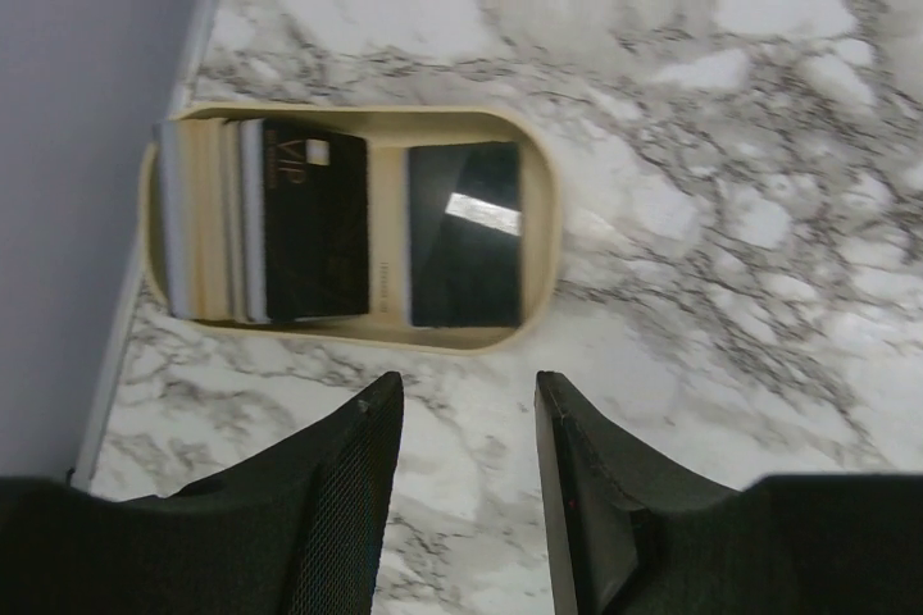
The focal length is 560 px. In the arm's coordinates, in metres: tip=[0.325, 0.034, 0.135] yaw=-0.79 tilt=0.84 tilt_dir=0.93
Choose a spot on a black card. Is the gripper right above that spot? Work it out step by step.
Black card: at (463, 235)
Where the gripper would land: (518, 342)
Offset right in the image ≈ -0.026 m
Offset up in the image ≈ 0.051 m
Image right, in the arm's axes = (cos(yaw), sin(yaw)) = (cos(-0.79), sin(-0.79)) = (0.704, -0.710)
Image up, in the arm's axes = (-sin(yaw), cos(yaw)) = (0.710, 0.704)
Move = offset right × image right + offset up × image up = -0.026 × (0.704, -0.710) + 0.051 × (0.710, 0.704) = (0.018, 0.054) m
Target = tip + move = (0.325, 0.034) + (0.018, 0.054) = (0.343, 0.088) m
Distance to move = √(0.018² + 0.054²) = 0.057 m
Lined up (within 0.02 m)? 0.057 ≥ 0.02, so no
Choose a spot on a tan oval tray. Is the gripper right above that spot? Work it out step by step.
Tan oval tray: at (540, 244)
Where the gripper would land: (518, 342)
Offset right in the image ≈ 0.010 m
Offset up in the image ≈ 0.046 m
Image right, in the arm's axes = (cos(yaw), sin(yaw)) = (cos(-0.79), sin(-0.79)) = (0.704, -0.710)
Image up, in the arm's axes = (-sin(yaw), cos(yaw)) = (0.710, 0.704)
Move = offset right × image right + offset up × image up = 0.010 × (0.704, -0.710) + 0.046 × (0.710, 0.704) = (0.040, 0.025) m
Target = tip + move = (0.325, 0.034) + (0.040, 0.025) = (0.365, 0.059) m
Distance to move = √(0.040² + 0.025²) = 0.047 m
Lined up (within 0.02 m)? 0.047 ≥ 0.02, so no
